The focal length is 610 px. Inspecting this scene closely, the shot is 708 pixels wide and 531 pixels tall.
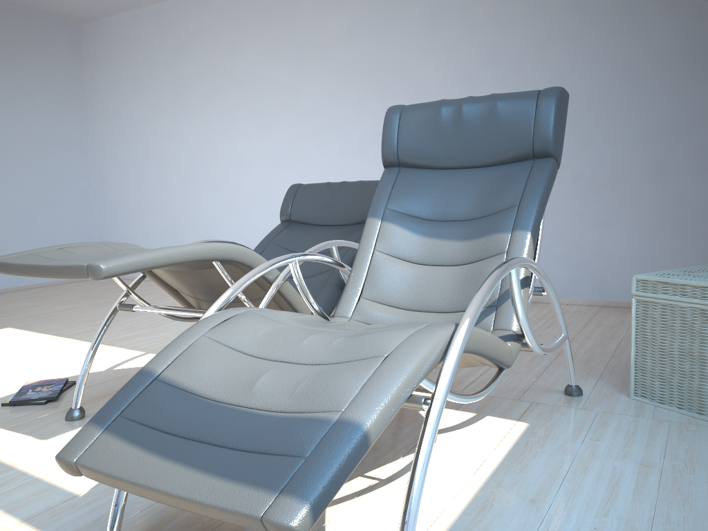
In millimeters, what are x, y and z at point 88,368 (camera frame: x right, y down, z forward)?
(-1095, 423, 2526)

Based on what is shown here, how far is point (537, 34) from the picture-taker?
454cm

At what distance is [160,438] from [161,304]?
4194mm

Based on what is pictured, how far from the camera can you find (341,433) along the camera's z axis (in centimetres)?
111

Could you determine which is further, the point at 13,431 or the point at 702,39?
the point at 702,39

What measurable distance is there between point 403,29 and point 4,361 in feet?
12.5

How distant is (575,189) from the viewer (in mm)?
4525

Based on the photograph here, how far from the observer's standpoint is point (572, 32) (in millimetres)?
4417

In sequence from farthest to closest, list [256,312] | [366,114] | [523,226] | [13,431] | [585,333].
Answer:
[366,114] > [585,333] > [13,431] > [523,226] > [256,312]

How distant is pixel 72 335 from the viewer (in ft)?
13.5

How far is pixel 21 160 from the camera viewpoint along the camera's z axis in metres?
6.47

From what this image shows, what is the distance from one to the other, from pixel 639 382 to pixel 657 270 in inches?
83.6

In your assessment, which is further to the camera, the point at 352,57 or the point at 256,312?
the point at 352,57

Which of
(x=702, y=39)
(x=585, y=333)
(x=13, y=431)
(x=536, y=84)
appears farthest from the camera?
(x=536, y=84)

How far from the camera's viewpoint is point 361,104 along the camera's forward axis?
17.5 ft

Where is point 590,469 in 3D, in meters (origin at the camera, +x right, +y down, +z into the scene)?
(0.73, 0.63, 1.88)

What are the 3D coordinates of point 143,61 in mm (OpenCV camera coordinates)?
(-2265, -2190, 6595)

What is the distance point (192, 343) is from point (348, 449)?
63cm

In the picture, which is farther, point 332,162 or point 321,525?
point 332,162

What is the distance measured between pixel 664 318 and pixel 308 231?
1.85m

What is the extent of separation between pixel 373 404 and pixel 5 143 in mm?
6478

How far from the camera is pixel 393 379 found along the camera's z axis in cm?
122

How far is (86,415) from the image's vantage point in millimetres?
2530
